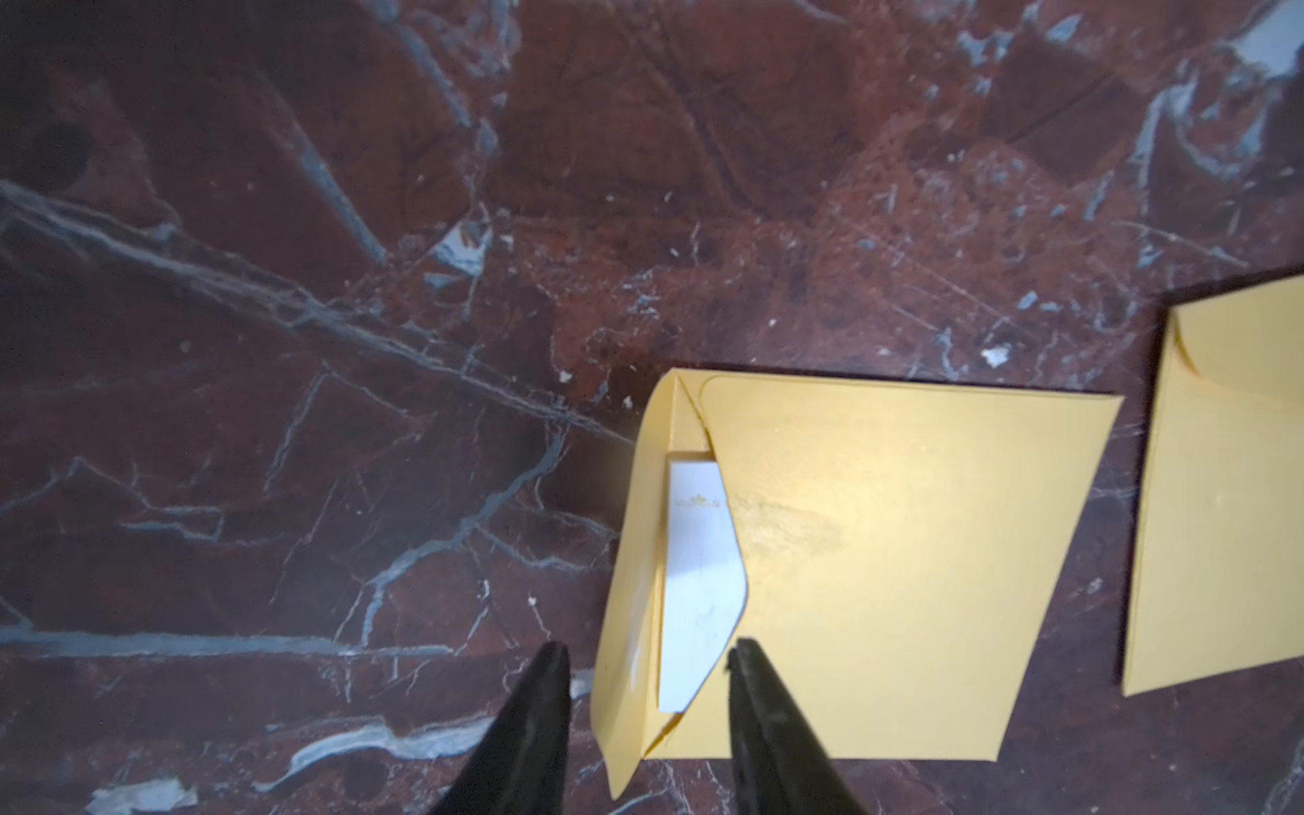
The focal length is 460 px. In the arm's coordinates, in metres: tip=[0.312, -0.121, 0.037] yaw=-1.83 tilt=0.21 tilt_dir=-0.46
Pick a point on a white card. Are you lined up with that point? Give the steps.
White card: at (703, 558)
Spot straight below the gripper: (645, 594)
Error right in the picture ≈ 0.015 m
Error up in the picture ≈ 0.009 m
Picture right, in the arm's axes = (cos(yaw), sin(yaw)) = (cos(-1.83), sin(-1.83)) = (-0.256, -0.967)
Picture up, in the arm's axes = (-sin(yaw), cos(yaw)) = (0.967, -0.256)
Move = error right × picture right + error up × picture up = 0.015 × (-0.256, -0.967) + 0.009 × (0.967, -0.256) = (0.005, -0.017) m
Target = tip + move = (0.312, -0.121) + (0.005, -0.017) = (0.317, -0.138) m
Length of the move = √(0.005² + (-0.017)²) = 0.018 m
Lined up (within 0.02 m)? 0.018 < 0.02, so yes
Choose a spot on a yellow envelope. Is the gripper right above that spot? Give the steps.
Yellow envelope: at (907, 496)
Spot straight below the gripper: (645, 594)
Error right in the picture ≈ 0.067 m
Error up in the picture ≈ 0.023 m
Picture right, in the arm's axes = (cos(yaw), sin(yaw)) = (cos(-1.83), sin(-1.83)) = (-0.256, -0.967)
Picture up, in the arm's axes = (-sin(yaw), cos(yaw)) = (0.967, -0.256)
Move = error right × picture right + error up × picture up = 0.067 × (-0.256, -0.967) + 0.023 × (0.967, -0.256) = (0.005, -0.071) m
Target = tip + move = (0.312, -0.121) + (0.005, -0.071) = (0.317, -0.192) m
Length of the move = √(0.005² + (-0.071)²) = 0.071 m
Lined up (within 0.02 m)? 0.071 ≥ 0.02, so no
